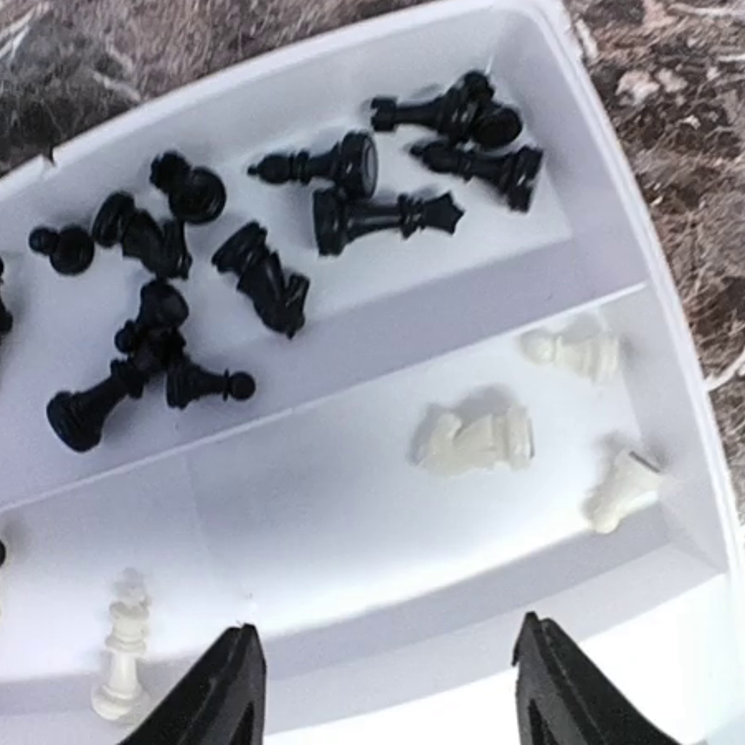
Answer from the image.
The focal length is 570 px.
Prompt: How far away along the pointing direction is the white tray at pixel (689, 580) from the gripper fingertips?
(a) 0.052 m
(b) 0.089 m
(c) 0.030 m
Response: c

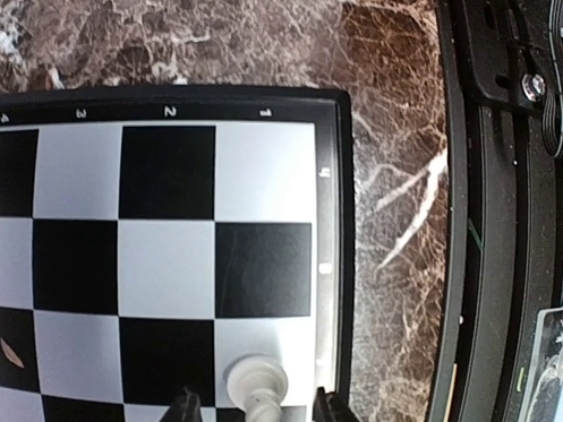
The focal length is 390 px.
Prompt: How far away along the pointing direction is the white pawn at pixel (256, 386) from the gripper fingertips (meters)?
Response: 0.012 m.

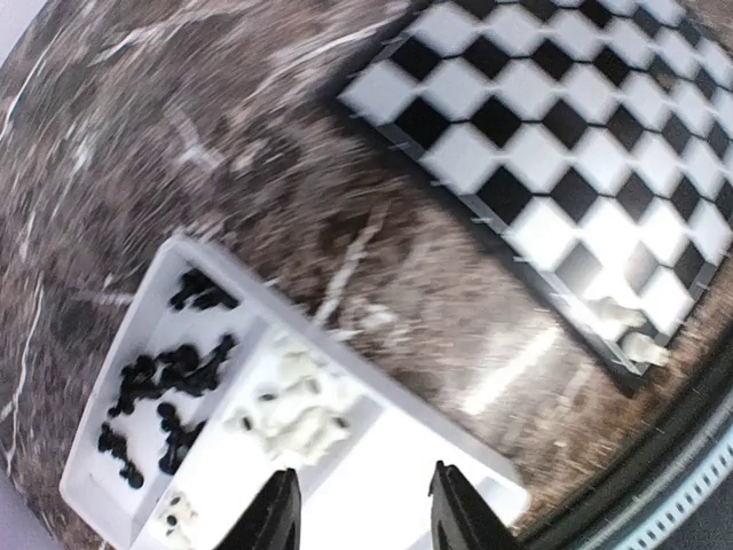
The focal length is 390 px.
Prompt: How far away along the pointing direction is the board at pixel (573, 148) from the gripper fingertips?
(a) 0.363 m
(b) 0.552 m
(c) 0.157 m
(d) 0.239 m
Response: c

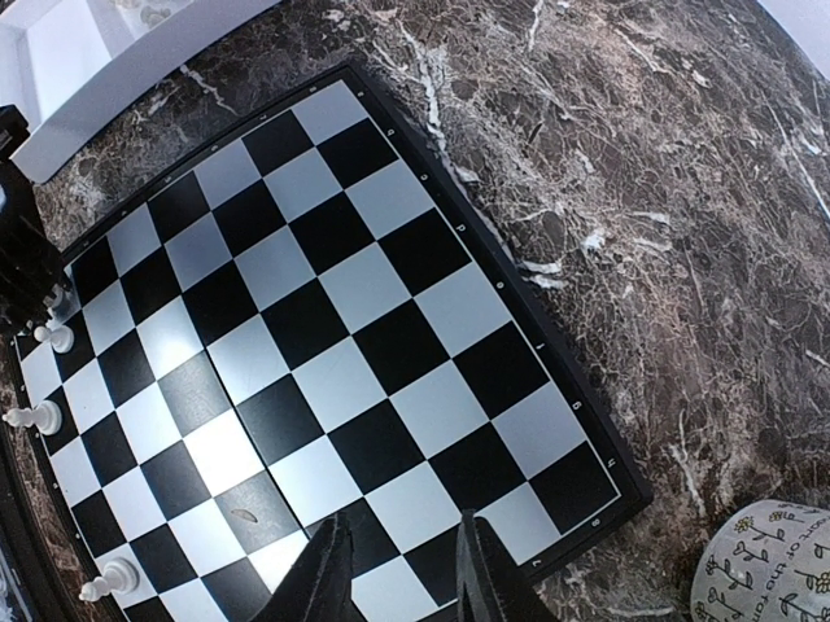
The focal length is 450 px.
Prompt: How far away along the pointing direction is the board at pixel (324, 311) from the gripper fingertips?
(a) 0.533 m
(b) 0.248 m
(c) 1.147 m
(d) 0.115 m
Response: d

